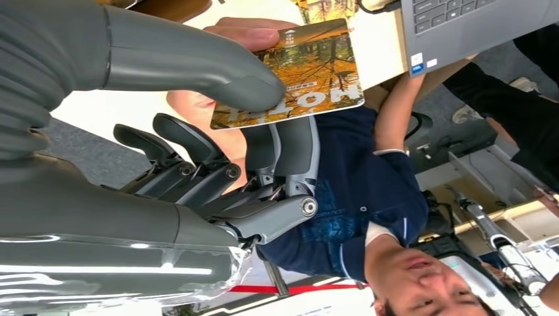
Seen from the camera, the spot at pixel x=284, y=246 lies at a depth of 20.3 in.
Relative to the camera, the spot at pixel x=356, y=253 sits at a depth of 21.1 in.
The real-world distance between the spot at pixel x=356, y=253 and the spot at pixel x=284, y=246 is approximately 5.5 in.
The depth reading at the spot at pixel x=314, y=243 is 21.2 in.
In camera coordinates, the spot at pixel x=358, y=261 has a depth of 21.0 in.
